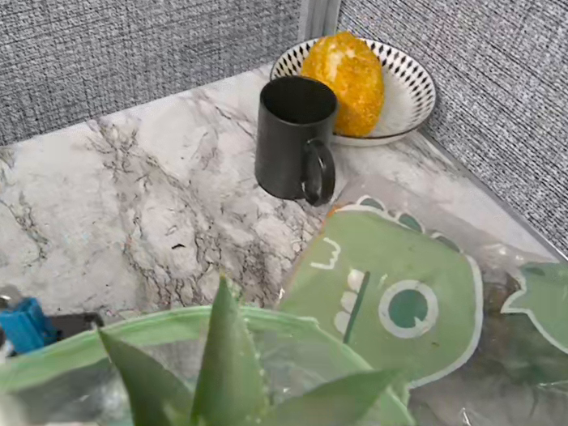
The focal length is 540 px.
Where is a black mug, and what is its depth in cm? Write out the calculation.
Pixel: (296, 108)
Opposite edges: (257, 138), (329, 141)
Span in pixels = sqrt((329 - 257)^2 + (141 - 138)^2) = 72 px
True span ≈ 7.7 cm
Distance = focal length * true span / span in pixels = 540 * 7.7 / 72 = 57.8 cm
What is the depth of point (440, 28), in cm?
67.3
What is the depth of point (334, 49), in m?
0.66
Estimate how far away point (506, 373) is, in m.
0.42
